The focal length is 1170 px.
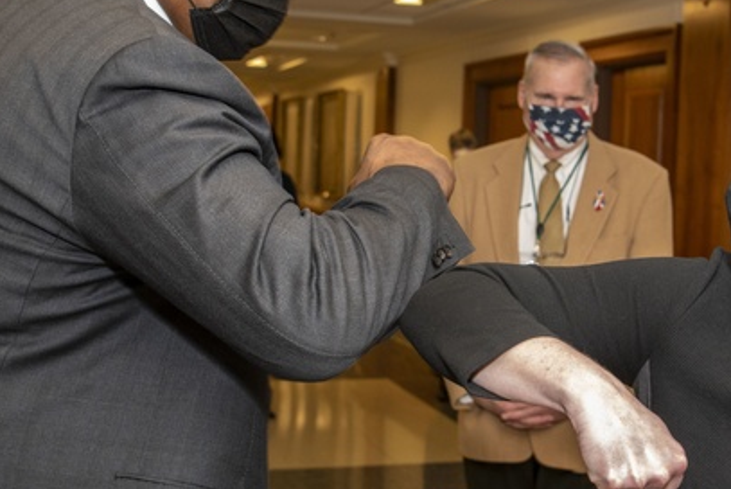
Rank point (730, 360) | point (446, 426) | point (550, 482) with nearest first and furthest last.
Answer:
point (730, 360) → point (550, 482) → point (446, 426)

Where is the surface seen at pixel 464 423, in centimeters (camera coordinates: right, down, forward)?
(25, 45, 295)

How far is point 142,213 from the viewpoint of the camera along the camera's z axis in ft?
3.52

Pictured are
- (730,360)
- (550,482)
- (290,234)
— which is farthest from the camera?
(550,482)

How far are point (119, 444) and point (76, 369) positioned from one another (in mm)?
89

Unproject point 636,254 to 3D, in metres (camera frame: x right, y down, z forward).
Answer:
(0.70, 0.03, 2.98)

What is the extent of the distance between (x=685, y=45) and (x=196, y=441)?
6.06 metres

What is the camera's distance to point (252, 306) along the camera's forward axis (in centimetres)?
106

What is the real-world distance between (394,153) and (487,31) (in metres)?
8.94

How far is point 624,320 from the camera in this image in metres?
1.37

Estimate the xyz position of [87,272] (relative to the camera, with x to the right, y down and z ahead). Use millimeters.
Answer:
(-273, 28, 1180)

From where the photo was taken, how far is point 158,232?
1.07 metres

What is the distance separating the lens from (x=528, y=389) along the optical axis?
1.18 m

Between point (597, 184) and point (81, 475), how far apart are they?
2.05 m

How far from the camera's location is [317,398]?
778 centimetres

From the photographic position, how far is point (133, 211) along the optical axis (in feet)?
3.53

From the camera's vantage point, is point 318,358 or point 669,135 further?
point 669,135

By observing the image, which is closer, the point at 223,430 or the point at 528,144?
the point at 223,430

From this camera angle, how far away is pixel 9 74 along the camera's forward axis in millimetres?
1165

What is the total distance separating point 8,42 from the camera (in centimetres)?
120

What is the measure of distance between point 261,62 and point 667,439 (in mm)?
14367

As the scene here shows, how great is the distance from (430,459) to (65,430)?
16.5 feet

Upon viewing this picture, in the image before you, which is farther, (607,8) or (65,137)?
(607,8)
